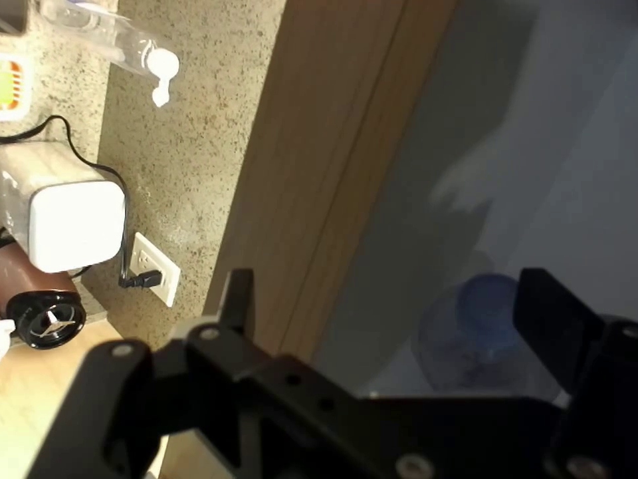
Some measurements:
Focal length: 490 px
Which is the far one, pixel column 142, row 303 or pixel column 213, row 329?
Of pixel column 142, row 303 and pixel column 213, row 329, the more distant from the viewpoint is pixel column 142, row 303.
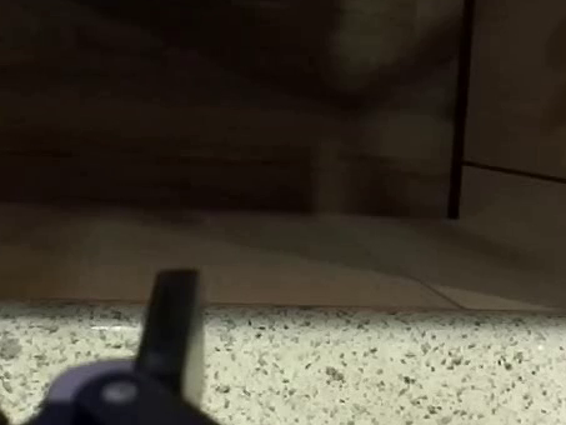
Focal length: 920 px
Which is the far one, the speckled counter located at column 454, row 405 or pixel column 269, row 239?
Of the speckled counter located at column 454, row 405 and pixel column 269, row 239, the more distant from the viewpoint is pixel column 269, row 239.
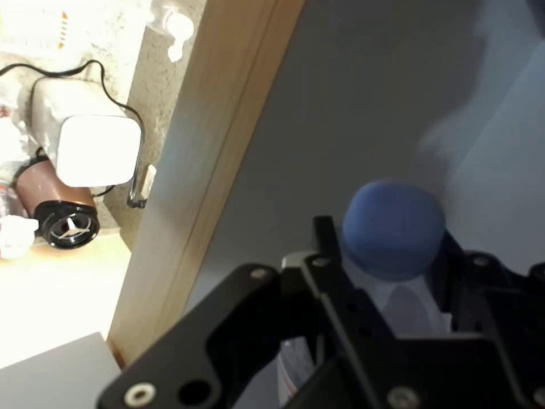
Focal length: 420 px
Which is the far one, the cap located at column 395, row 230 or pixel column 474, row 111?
Of the cap located at column 395, row 230 and pixel column 474, row 111, the more distant from the viewpoint is pixel column 474, row 111.
